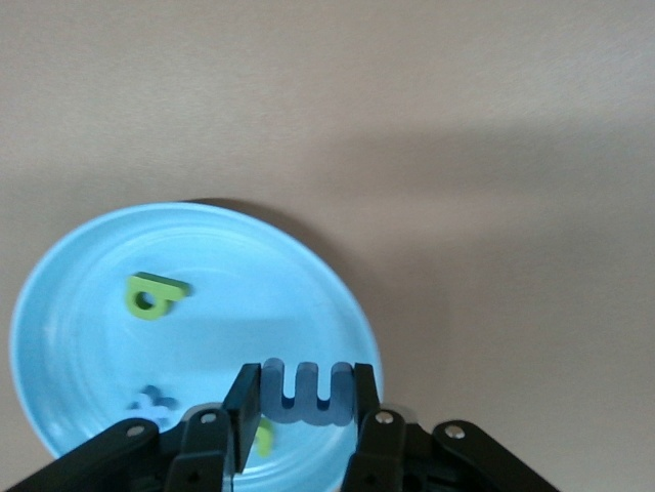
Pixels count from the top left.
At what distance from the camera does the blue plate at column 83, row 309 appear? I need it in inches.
about 8.8 inches
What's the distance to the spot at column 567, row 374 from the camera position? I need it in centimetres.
about 23.0 centimetres
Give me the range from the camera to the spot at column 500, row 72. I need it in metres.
about 0.190 metres
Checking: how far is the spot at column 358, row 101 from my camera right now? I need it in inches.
about 7.7 inches
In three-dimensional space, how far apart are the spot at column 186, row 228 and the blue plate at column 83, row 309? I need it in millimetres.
about 82 millimetres
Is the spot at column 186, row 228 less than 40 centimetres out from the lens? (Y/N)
Y
